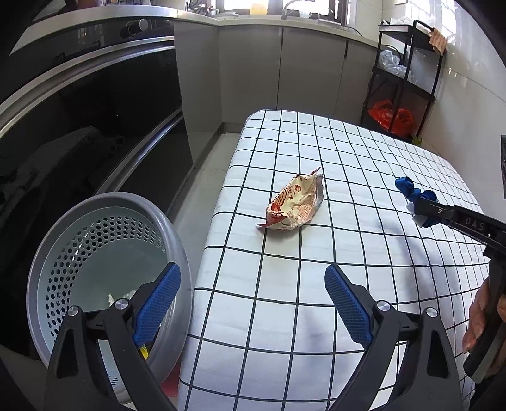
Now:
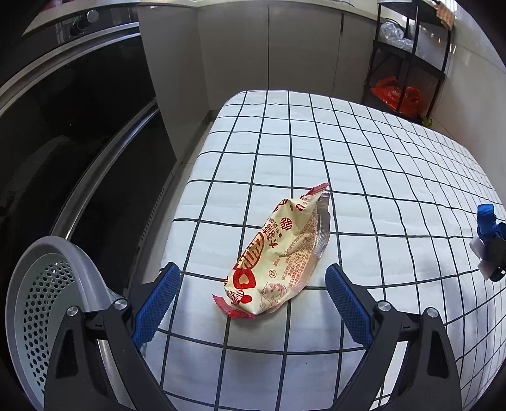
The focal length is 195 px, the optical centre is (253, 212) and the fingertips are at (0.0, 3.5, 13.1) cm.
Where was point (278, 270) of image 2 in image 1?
[293, 212]
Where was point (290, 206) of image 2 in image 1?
[300, 178]
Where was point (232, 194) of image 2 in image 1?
[262, 174]
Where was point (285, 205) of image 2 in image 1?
[297, 177]
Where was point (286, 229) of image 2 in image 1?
[298, 191]
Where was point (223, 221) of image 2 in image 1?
[258, 188]
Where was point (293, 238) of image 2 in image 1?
[302, 196]
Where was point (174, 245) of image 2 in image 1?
[226, 199]
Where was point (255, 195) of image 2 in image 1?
[277, 176]
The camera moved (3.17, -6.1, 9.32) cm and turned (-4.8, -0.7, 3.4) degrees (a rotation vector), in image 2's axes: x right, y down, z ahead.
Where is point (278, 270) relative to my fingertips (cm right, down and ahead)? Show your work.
Same point in image 1: (293, 212)
Lens distortion: small
Corrected for the turn = (293, 212) rotated by (4.8, 0.7, -3.4) degrees = (295, 193)
Disparity in y = 193 - 270 = -77 px
Pixels from centre = 193 - 212 = -19 px
Depth = (focal length × move down - pixels from centre × move ahead) / disparity = (195 × (-6.1) - (-19) × 9.32) / (-77) = (-1189.5 - (-177.08)) / (-77) = -1012.42 / (-77) = 13.1 cm
Right of the camera ≈ 1.7 cm
Down from the camera ≈ 4.1 cm
From the fingertips = (right, down, depth) - fingertips = (1.7, 4.1, 13.1) - (0.0, 3.5, 13.1) = (1.7, 0.6, 0.0) cm
Would the fingertips close on that exact spot? yes
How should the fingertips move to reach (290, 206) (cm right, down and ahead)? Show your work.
Same point in image 1: (300, 178)
Lens distortion: small
Corrected for the turn = (300, 178) rotated by (4.8, 0.7, -3.4) degrees = (301, 158)
Disparity in y = 158 - 206 = -48 px
Pixels from centre = 158 - 212 = -54 px
Depth = (focal length × move down - pixels from centre × move ahead) / disparity = (195 × (-6.1) - (-54) × 9.32) / (-48) = (-1189.5 - (-503.28)) / (-48) = -686.22 / (-48) = 14.3 cm
Right of the camera = (x - centre x) × depth / focal length = (290 - 253) × 14.3 / 195 = 2.7 cm
Down from the camera = (y - centre y) × depth / focal length = (206 - 212) × 14.3 / 195 = -0.4 cm
From the fingertips = (right, down, depth) - fingertips = (2.7, -0.4, 14.3) - (0.0, 3.5, 13.1) = (2.7, -3.9, 1.2) cm
Would the fingertips close on that exact spot? no
